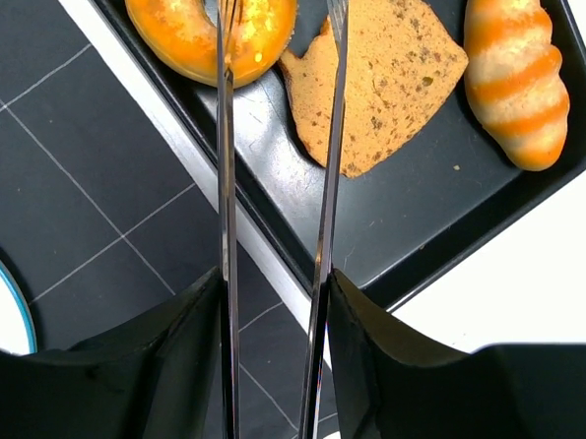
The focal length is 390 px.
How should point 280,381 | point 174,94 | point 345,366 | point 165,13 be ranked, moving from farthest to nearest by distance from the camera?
point 280,381 > point 174,94 > point 165,13 > point 345,366

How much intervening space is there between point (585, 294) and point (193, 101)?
0.34m

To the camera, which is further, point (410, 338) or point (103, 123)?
point (103, 123)

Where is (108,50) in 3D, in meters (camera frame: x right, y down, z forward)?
(-0.106, -0.097, 0.223)

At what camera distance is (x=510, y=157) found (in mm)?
272

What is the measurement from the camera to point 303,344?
0.903 feet

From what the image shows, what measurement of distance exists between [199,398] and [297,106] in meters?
0.17

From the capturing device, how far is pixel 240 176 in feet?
0.79

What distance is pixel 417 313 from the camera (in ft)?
0.95

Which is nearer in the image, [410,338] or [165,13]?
[410,338]

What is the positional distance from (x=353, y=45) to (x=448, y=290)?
0.619ft

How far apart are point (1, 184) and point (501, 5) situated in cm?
31.5

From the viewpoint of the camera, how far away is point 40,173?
227mm

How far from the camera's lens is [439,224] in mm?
281

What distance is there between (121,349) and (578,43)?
0.31 m

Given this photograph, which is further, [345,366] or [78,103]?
[78,103]

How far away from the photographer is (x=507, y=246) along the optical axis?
29.6 cm

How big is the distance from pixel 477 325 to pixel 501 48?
7.90 inches

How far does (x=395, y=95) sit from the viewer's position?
234 mm

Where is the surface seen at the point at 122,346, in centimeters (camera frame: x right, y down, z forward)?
(-3.3, 2.5, 7.3)

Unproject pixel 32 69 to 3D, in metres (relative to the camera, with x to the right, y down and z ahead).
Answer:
(-0.147, -0.085, 0.218)

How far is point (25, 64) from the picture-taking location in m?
0.22

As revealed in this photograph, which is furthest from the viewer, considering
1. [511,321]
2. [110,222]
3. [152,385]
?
[511,321]
